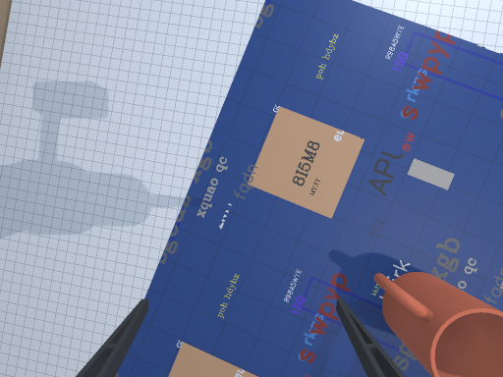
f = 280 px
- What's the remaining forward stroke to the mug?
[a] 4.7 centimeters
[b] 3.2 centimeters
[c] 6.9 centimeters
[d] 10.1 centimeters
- [d] 10.1 centimeters
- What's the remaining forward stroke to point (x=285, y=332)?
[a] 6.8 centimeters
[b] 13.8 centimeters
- [b] 13.8 centimeters
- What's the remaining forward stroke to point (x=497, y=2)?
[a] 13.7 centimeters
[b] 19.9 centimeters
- [b] 19.9 centimeters
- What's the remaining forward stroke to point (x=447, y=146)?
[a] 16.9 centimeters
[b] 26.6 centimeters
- [a] 16.9 centimeters
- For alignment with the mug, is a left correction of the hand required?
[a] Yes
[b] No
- [b] No
